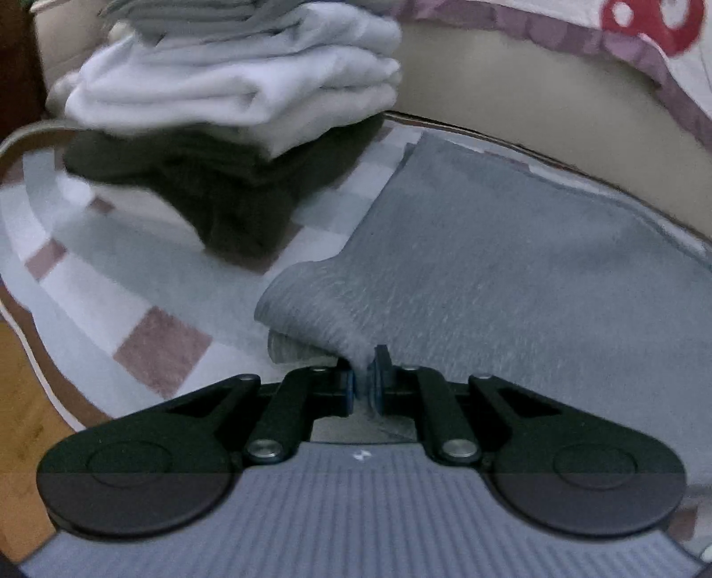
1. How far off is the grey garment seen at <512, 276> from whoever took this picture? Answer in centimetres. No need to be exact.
25 centimetres
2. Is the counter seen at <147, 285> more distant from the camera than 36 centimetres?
Nope
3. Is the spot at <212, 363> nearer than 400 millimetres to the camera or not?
Yep
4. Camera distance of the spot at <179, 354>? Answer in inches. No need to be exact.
7 inches
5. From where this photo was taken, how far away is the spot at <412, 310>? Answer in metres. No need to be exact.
0.22 metres
